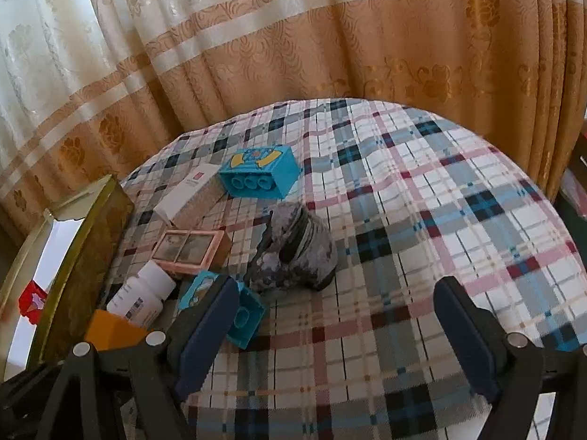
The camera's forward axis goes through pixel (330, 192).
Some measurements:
**Question:** Estimate the camera-relative 3D coordinates of the grey toy. Units: centimeters. Axes: x forward, y right, z up.
**Answer:** (16.0, -2.2, -3.0)

